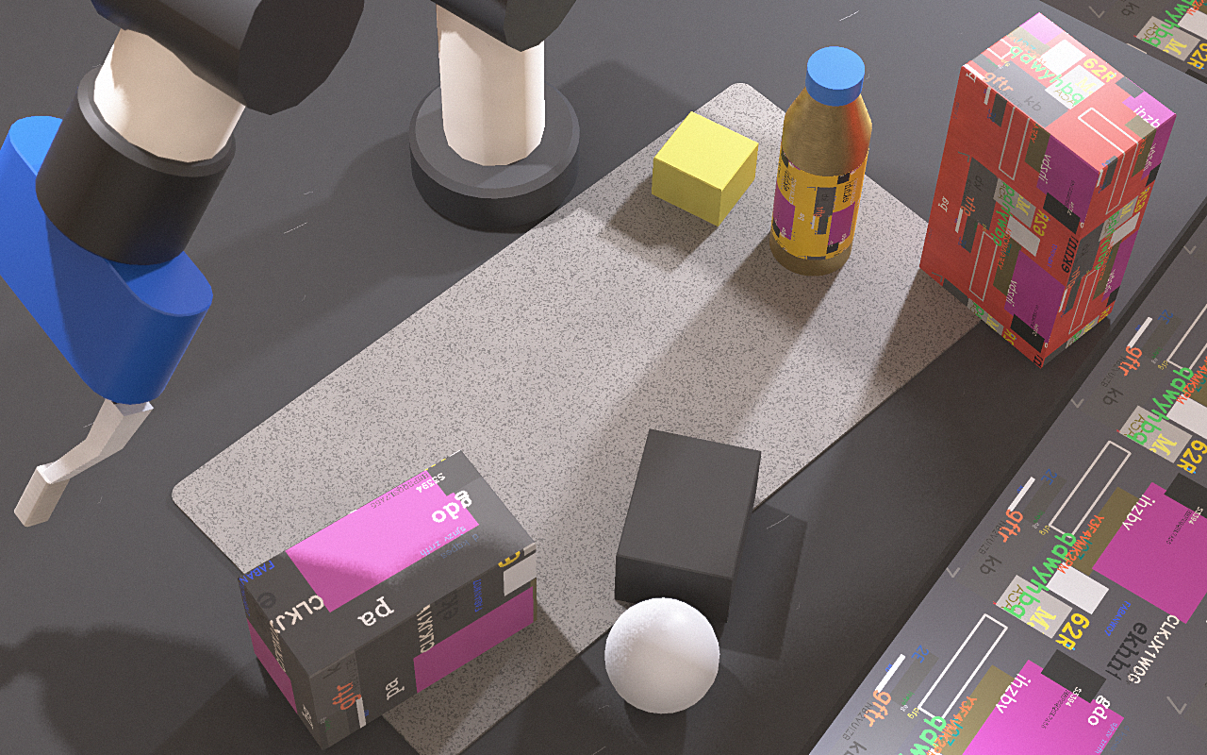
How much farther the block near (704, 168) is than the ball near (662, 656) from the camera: 199mm.
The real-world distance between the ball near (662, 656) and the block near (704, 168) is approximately 323mm.
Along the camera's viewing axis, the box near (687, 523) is 1158mm out.
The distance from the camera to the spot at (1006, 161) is 1188mm.
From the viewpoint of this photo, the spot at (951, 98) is 1387mm away.
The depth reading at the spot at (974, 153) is 1206mm.
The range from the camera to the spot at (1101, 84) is 1167mm.
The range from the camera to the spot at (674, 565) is 1144mm.
